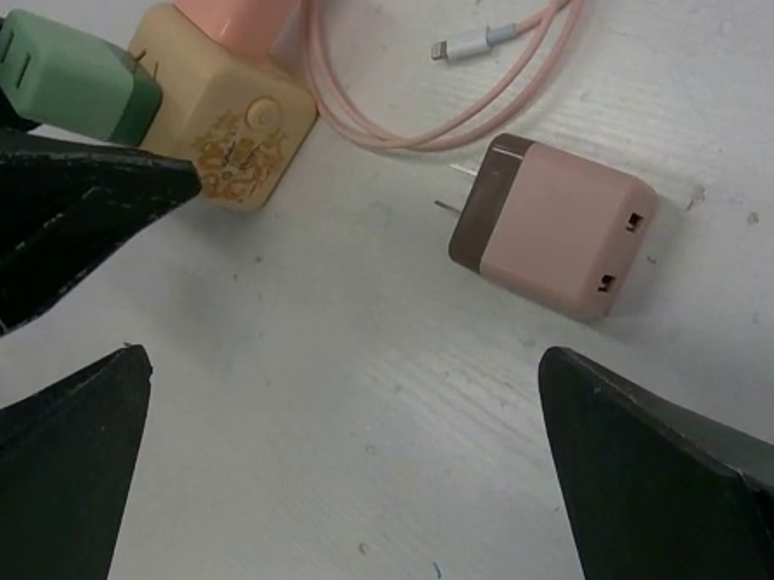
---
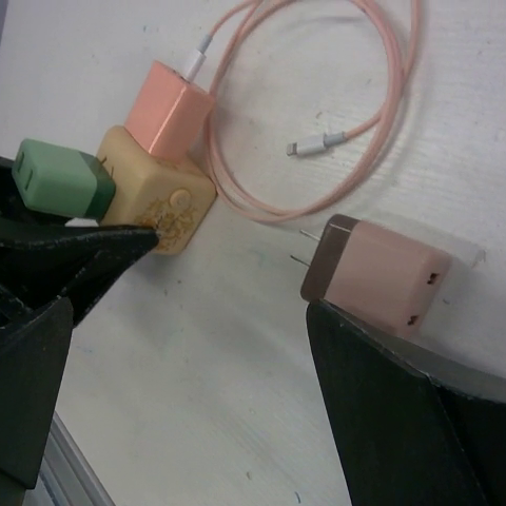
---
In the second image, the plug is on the right.
